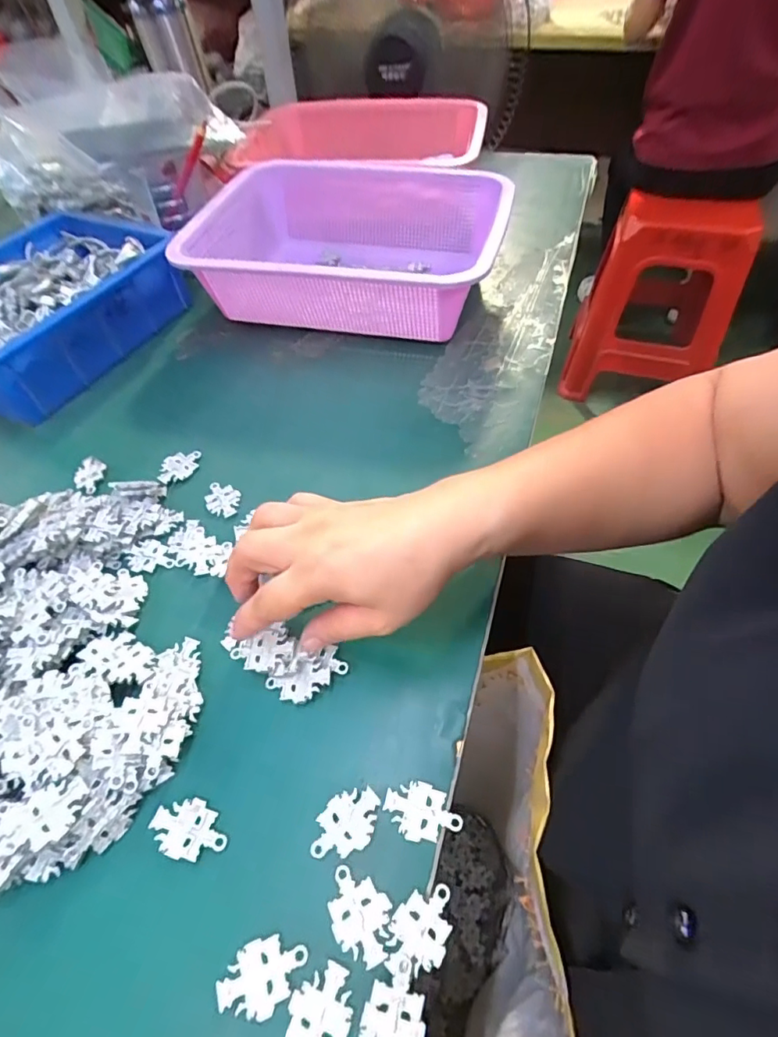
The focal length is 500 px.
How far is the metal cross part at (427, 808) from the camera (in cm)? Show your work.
Endpoints: (391, 819), (462, 819)
Real span ≈ 3.5 cm
Apparent span = 462 - 391 = 71 px
Depth = focal length * real span / apparent span = 500 * 3.5 / 71 = 24.6 cm
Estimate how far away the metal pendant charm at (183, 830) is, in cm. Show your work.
Endpoints: (154, 840), (218, 816)
Real span ≈ 3.4 cm
Apparent span = sqrt((218 - 154)^2 + (840 - 816)^2) = 68 px
Depth = focal length * real span / apparent span = 500 * 3.4 / 68 = 25.0 cm
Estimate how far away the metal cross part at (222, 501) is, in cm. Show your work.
Endpoints: (204, 501), (240, 501)
Real span ≈ 2.7 cm
Apparent span = 240 - 204 = 36 px
Depth = focal length * real span / apparent span = 500 * 2.7 / 36 = 37.5 cm
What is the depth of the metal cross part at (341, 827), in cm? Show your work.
Endpoints: (344, 791), (344, 858)
Real span ≈ 3.3 cm
Apparent span = 858 - 791 = 67 px
Depth = focal length * real span / apparent span = 500 * 3.3 / 67 = 24.6 cm
